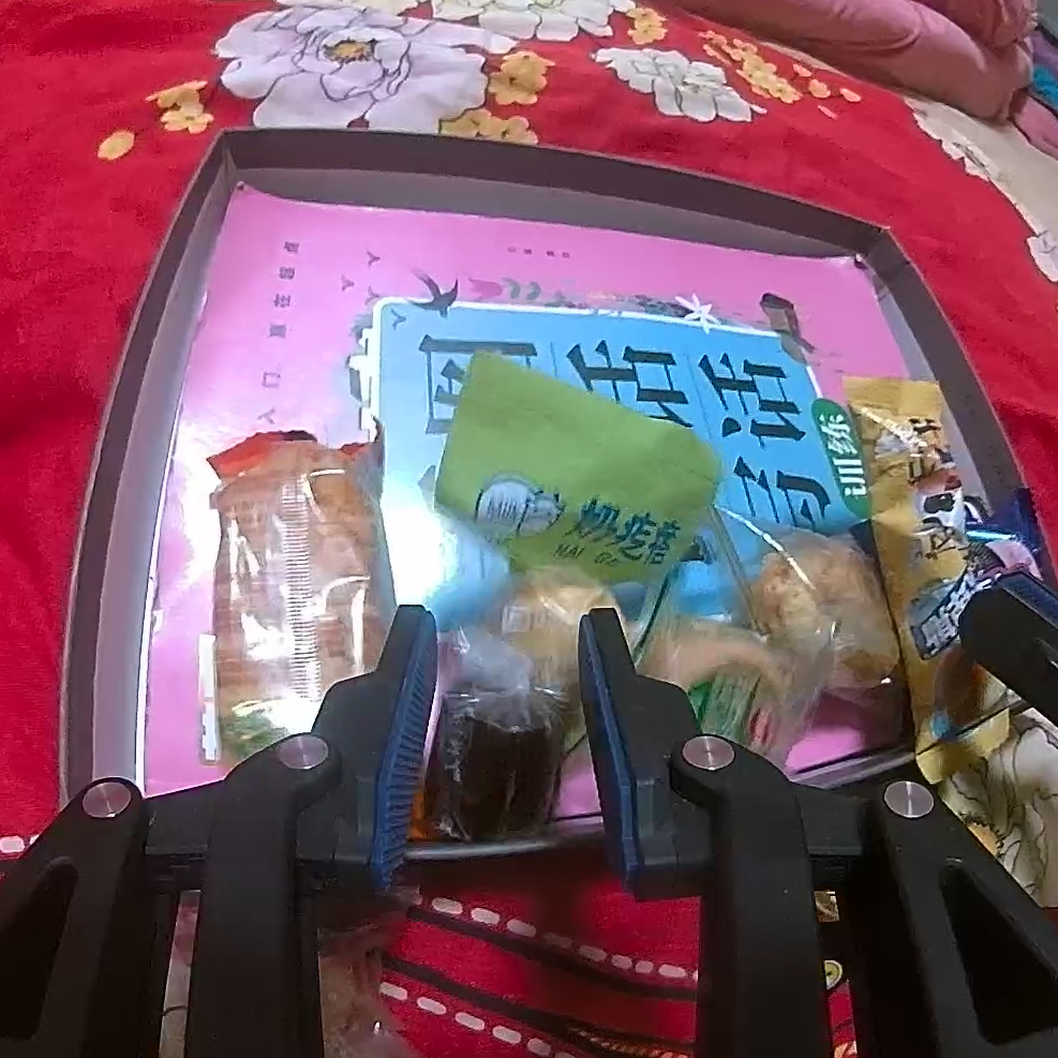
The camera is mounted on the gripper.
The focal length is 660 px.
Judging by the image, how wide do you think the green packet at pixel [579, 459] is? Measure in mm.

39mm

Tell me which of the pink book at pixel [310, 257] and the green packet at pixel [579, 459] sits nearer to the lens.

the green packet

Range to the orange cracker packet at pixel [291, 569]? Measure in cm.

13.7cm

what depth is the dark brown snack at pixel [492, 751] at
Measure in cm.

12.0cm

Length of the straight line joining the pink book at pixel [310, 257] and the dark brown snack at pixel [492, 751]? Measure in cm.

17.4cm

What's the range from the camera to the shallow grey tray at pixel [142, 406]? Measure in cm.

15.9cm

